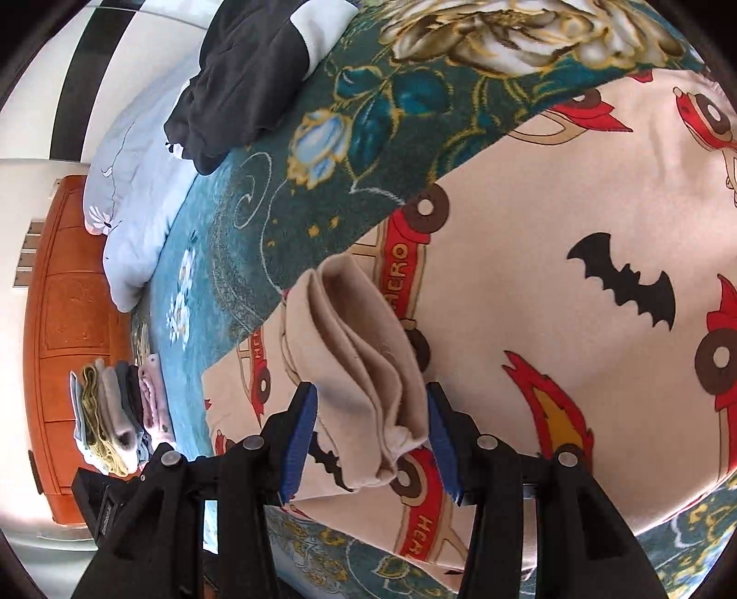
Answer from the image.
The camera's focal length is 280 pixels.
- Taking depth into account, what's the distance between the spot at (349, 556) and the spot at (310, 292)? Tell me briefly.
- Somewhere around 201 mm.
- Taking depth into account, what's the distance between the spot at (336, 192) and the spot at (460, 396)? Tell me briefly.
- Somewhere around 140 mm.
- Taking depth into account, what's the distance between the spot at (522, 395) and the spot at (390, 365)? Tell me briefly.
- Somewhere around 55 mm.
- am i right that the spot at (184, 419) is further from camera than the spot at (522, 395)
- yes
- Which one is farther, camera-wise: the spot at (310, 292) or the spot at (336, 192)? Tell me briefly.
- The more distant is the spot at (336, 192).
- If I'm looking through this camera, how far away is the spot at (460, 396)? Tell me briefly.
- The spot at (460, 396) sits about 113 mm away.
